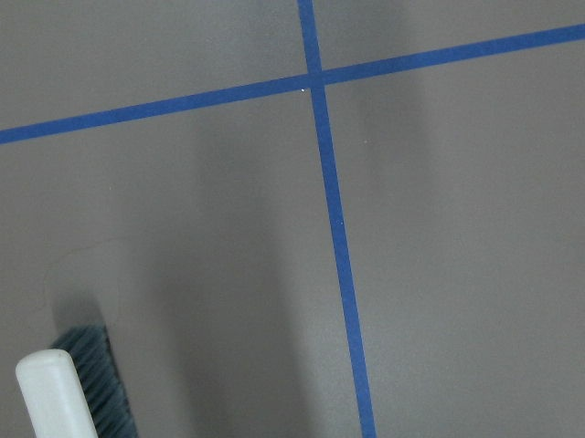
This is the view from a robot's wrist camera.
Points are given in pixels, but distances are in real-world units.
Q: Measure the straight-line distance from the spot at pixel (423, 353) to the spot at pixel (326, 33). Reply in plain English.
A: The spot at pixel (423, 353) and the spot at pixel (326, 33) are 23.6 cm apart.
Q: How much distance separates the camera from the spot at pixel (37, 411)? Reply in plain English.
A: The camera sees the spot at pixel (37, 411) at a depth of 26.9 cm.
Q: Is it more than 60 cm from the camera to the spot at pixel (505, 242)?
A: no
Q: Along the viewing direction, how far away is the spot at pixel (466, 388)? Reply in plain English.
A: From the lens, the spot at pixel (466, 388) is about 30.2 cm away.
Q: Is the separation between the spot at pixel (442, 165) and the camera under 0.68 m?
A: yes
